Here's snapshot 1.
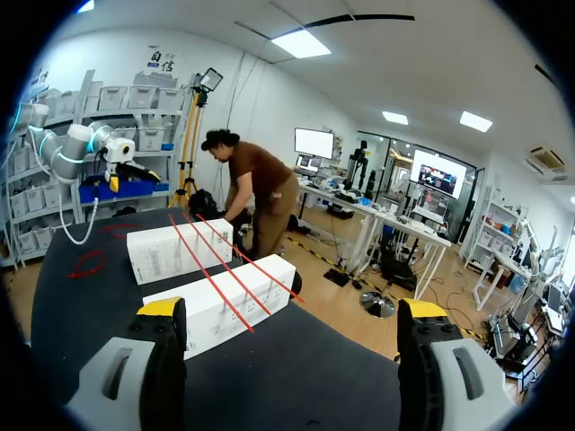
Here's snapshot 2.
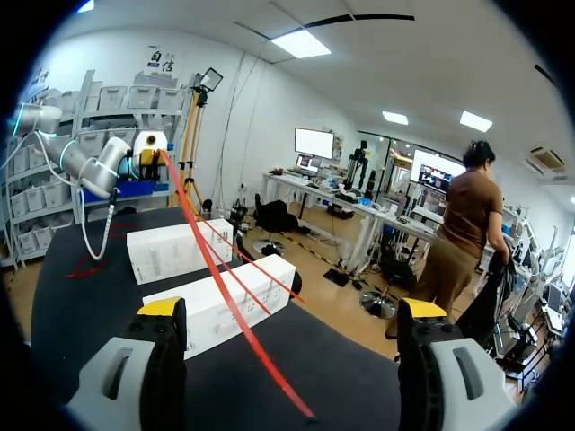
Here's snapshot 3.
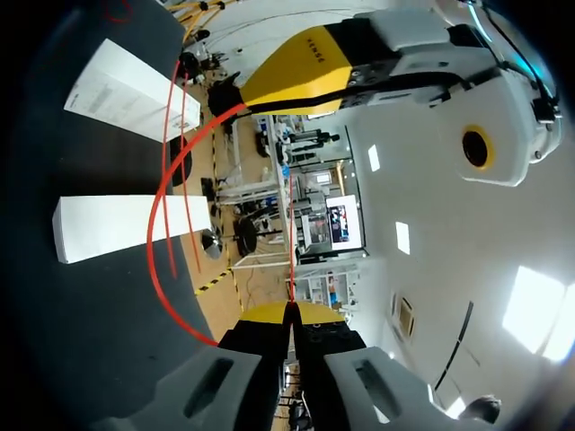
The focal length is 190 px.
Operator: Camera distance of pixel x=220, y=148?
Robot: 2.11m
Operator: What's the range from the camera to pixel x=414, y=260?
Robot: 2.79m
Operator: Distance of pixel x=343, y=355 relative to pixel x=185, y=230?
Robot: 0.29m
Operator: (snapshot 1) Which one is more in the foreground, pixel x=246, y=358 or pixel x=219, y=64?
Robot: pixel x=246, y=358
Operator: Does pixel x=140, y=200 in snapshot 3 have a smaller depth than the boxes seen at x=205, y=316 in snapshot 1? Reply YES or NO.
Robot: YES
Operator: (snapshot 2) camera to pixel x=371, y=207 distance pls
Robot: 1.71m
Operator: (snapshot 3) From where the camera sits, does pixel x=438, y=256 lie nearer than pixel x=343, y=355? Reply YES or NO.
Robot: NO
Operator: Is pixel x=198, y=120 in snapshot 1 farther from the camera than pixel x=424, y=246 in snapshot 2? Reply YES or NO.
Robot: NO
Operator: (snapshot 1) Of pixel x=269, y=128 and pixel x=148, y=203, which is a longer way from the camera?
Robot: pixel x=269, y=128
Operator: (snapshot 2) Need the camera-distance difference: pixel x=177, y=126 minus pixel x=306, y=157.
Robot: -0.87m
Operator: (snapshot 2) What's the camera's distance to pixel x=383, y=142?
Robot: 4.93m
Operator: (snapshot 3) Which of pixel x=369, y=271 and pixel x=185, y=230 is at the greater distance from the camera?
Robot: pixel x=369, y=271
